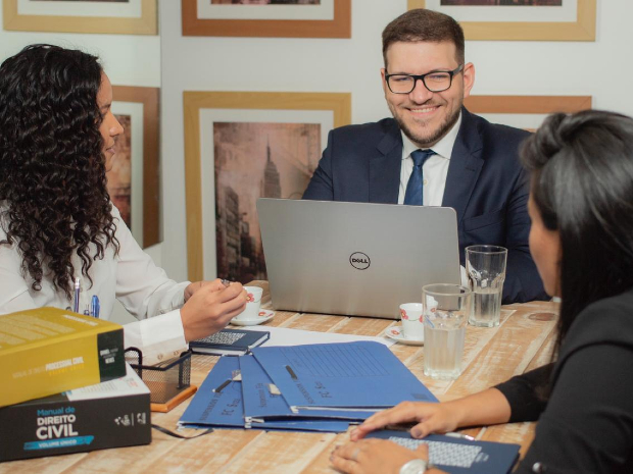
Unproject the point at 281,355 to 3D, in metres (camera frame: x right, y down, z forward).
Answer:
(-0.07, 0.22, 1.47)

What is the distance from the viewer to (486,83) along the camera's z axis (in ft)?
9.45

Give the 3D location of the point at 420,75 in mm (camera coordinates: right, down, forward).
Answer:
(312, -486, 2365)

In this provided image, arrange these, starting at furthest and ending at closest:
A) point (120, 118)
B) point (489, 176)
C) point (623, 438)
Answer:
point (120, 118), point (489, 176), point (623, 438)

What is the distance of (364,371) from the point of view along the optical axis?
4.58 ft

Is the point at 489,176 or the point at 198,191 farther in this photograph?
the point at 198,191

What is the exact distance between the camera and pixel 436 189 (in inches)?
95.7

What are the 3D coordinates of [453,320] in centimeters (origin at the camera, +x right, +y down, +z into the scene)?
(25, 15, 142)

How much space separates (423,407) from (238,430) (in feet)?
0.92

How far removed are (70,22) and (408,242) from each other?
1723 mm

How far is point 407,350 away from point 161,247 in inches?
72.3

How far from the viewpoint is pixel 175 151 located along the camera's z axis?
10.3 ft

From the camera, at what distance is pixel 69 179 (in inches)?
66.4

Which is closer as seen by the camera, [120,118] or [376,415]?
[376,415]

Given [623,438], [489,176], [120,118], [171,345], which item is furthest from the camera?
[120,118]

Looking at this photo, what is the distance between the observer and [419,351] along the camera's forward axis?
1.58 metres

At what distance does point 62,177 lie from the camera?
1.65 meters

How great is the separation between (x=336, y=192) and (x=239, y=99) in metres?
0.75

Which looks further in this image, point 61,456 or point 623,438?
point 61,456

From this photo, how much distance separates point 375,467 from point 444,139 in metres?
1.57

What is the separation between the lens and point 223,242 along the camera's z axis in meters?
3.19

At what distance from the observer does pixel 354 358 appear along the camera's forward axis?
1.47 m

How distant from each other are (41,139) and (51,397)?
711 millimetres
